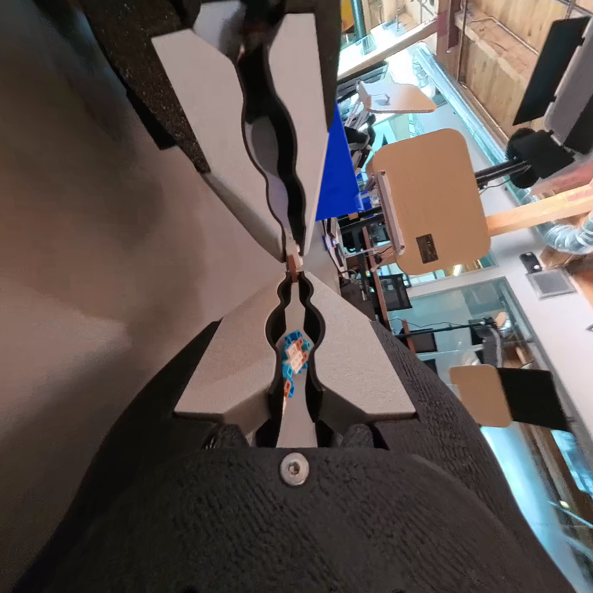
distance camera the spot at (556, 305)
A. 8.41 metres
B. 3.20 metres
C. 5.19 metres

B

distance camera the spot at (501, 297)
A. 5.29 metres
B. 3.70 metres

B

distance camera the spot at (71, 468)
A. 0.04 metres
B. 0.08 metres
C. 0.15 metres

B

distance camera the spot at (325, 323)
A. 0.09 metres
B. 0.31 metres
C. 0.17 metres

A

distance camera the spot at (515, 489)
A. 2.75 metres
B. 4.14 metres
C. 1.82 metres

A

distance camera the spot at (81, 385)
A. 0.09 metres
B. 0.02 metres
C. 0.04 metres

A

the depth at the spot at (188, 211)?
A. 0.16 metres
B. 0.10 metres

A

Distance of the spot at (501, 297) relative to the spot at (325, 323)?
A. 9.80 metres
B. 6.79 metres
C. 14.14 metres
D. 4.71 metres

D

